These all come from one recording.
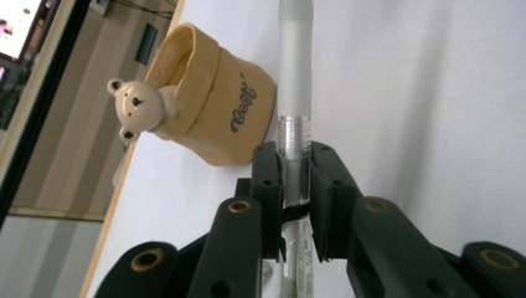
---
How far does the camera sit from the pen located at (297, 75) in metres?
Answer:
Approximately 0.095 m.
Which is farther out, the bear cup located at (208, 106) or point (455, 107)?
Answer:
The bear cup located at (208, 106) is farther.
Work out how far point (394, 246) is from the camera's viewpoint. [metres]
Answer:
Roughly 0.056 m from the viewpoint.
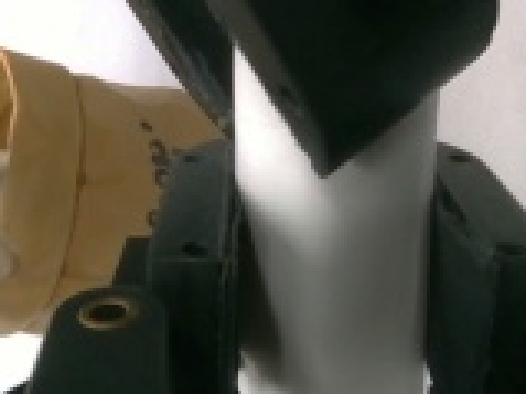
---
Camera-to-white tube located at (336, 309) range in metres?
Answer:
It's roughly 0.078 m from the lens.
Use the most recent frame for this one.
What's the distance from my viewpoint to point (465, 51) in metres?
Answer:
About 0.058 m from the camera.
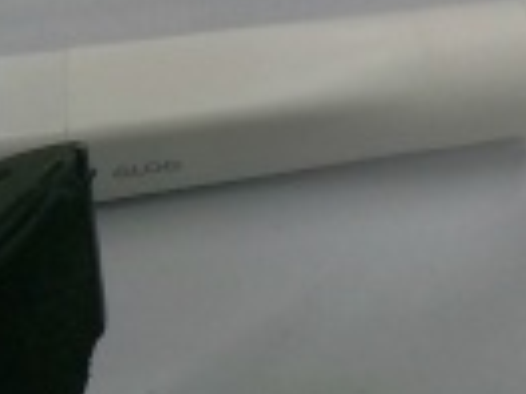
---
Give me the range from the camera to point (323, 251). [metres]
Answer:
0.141 m.
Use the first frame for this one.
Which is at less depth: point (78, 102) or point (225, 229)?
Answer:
point (225, 229)
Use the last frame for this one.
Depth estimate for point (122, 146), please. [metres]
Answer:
Close to 0.134 m.
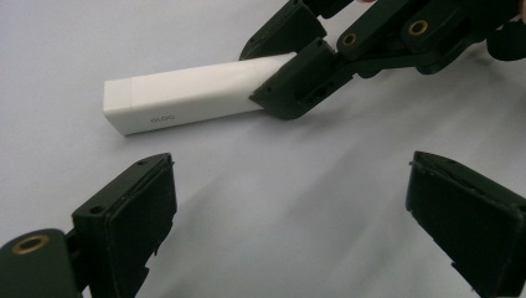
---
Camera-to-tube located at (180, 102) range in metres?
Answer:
Estimated at 0.116 m.
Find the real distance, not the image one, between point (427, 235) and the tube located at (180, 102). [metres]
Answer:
Roughly 0.117 m.
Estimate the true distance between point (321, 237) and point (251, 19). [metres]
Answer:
approx 0.140 m
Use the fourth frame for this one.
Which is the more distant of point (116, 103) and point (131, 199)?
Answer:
Point (116, 103).
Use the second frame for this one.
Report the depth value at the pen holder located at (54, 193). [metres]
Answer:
0.173 m.
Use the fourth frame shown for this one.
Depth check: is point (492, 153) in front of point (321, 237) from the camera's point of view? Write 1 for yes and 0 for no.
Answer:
0
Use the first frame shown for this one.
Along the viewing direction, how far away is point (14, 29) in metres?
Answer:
1.243 m from the camera.
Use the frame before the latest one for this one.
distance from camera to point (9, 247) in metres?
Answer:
Approximately 0.080 m.
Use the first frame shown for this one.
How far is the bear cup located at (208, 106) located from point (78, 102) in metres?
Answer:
Straight line: 1.298 m.
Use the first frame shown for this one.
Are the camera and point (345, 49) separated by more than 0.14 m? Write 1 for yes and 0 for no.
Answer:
1
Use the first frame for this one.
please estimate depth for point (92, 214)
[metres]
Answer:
The depth is 1.249 m.
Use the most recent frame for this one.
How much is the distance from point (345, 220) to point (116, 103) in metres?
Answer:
Around 0.108 m.
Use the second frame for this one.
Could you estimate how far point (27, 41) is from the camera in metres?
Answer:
Around 0.384 m.
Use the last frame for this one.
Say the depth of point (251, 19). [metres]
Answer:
Close to 0.173 m.
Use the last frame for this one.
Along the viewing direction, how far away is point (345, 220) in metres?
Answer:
The camera is 0.111 m from point (345, 220).
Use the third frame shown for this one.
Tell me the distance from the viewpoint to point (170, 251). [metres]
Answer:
Close to 0.143 m.
